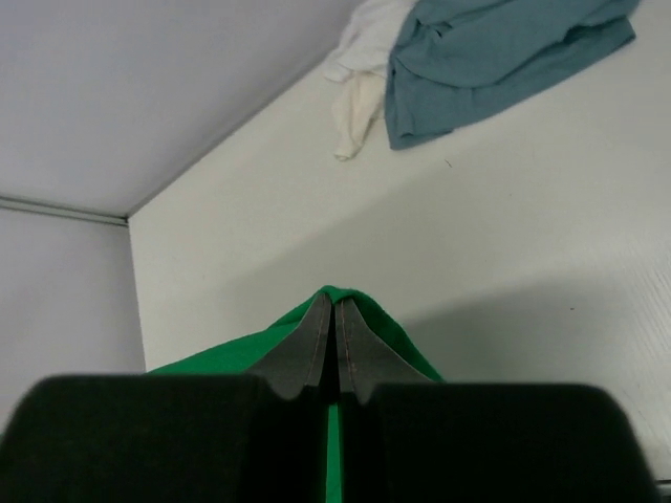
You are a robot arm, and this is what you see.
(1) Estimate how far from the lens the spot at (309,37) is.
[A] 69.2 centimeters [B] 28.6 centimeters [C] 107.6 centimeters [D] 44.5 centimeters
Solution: A
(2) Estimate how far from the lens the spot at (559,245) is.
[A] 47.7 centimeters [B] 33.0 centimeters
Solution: A
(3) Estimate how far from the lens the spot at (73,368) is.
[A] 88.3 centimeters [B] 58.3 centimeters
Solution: A
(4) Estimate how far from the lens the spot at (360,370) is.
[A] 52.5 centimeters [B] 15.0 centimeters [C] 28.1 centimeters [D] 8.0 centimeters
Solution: D
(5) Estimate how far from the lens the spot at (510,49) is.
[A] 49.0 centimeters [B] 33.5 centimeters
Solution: A
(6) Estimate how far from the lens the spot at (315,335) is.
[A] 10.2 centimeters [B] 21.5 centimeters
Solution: A
